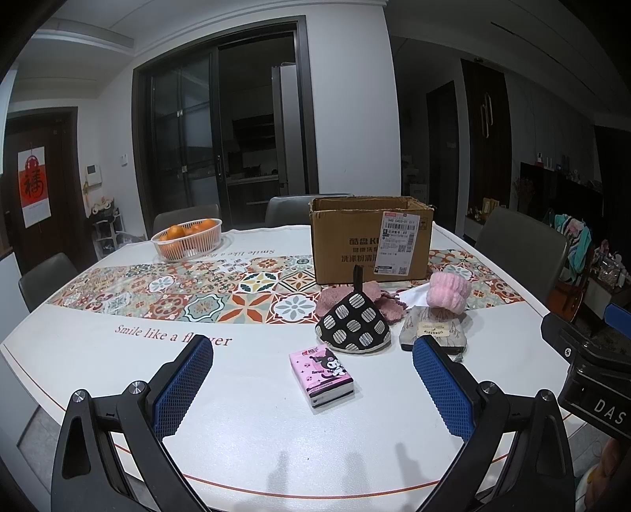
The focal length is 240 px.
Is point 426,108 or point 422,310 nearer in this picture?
point 422,310

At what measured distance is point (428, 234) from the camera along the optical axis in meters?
0.42

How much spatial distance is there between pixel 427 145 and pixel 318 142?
271.3cm

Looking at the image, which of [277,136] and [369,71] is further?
[277,136]

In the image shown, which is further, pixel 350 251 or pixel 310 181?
pixel 310 181

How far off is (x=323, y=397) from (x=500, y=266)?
1.997 ft

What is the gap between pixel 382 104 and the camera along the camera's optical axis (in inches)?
51.95

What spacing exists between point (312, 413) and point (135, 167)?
7.380 ft

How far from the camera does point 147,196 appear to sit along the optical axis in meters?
1.71

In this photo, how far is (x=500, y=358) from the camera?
24.6cm

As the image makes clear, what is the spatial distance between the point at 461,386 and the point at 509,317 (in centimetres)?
39.0

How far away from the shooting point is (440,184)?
295.9 cm

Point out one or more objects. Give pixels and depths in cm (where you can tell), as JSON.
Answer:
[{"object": "cardboard box", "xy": [370, 240], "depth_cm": 43.1}, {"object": "red calendar", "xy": [34, 184]}, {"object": "dining table", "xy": [98, 354]}, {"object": "fridge", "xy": [284, 126], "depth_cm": 160.1}, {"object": "basket", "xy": [187, 240], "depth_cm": 64.5}]

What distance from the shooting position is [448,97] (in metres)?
2.12

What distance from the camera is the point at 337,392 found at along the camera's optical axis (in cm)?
23.6

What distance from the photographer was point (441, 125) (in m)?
2.56

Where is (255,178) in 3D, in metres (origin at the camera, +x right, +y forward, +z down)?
(-0.854, 3.381, -1.335)

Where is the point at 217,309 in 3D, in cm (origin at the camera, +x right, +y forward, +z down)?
(-17.7, 42.3, 7.7)
